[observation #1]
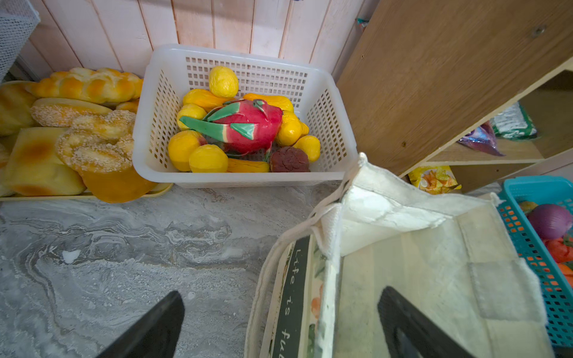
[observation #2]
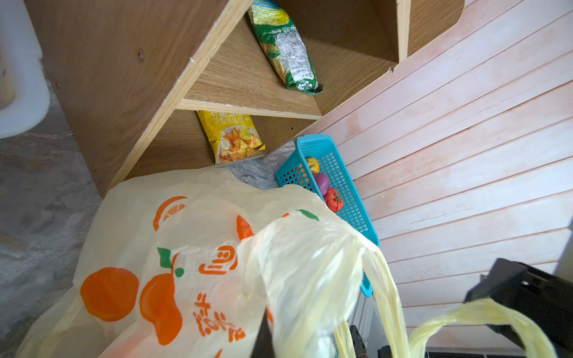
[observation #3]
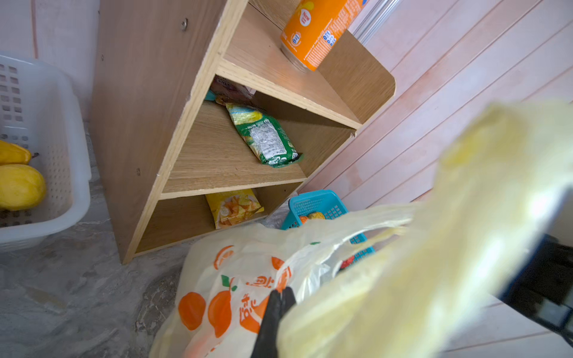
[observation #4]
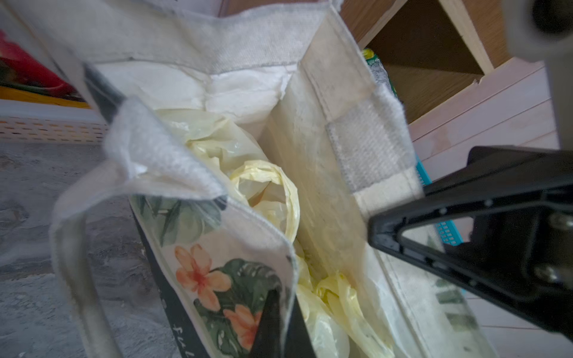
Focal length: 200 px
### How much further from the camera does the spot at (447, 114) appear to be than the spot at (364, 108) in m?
Around 0.499 m

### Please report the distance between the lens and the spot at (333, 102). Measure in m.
Around 0.113 m

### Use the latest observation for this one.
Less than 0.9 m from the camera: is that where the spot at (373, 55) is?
Yep

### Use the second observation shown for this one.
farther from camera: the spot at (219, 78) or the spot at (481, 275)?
The spot at (481, 275)

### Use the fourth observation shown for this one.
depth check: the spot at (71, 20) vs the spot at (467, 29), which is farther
The spot at (467, 29)

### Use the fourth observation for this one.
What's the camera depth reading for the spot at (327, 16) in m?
Around 0.103 m

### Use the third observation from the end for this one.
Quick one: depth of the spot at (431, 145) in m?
Around 0.550 m

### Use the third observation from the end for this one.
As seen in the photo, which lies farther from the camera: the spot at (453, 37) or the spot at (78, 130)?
The spot at (453, 37)

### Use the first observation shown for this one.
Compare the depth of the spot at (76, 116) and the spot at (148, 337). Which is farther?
The spot at (76, 116)

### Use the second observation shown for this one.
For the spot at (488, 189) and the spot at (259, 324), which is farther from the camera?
The spot at (488, 189)

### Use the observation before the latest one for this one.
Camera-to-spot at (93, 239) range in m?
Around 0.299 m

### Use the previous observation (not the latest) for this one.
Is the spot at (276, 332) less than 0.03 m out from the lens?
Nope

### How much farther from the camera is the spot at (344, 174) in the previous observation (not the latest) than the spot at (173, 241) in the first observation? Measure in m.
0.364 m

